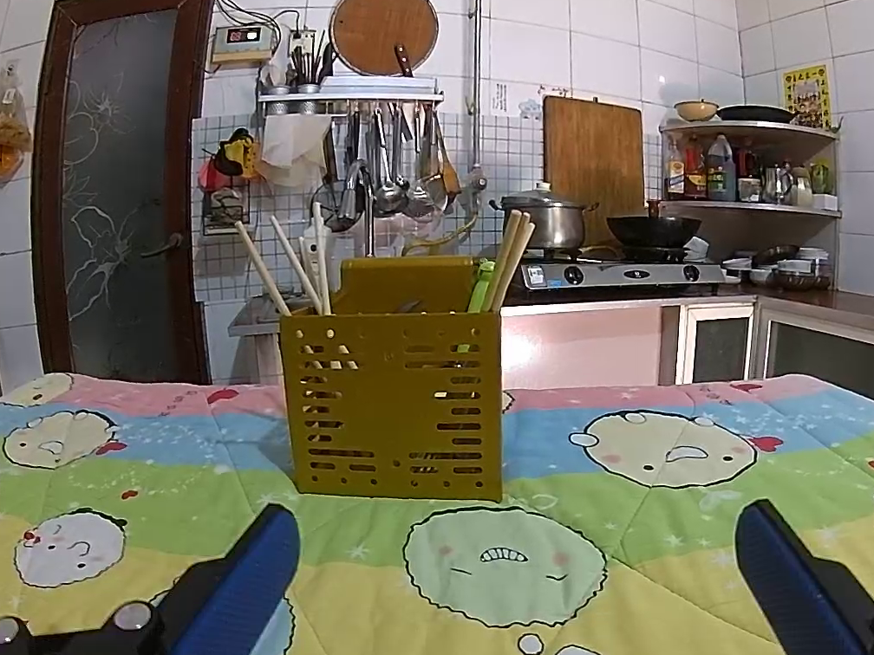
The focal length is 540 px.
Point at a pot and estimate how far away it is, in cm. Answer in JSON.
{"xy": [557, 218], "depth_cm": 147.8}
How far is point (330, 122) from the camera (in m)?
1.453
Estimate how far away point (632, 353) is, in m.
1.530
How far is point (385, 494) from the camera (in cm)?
35.8
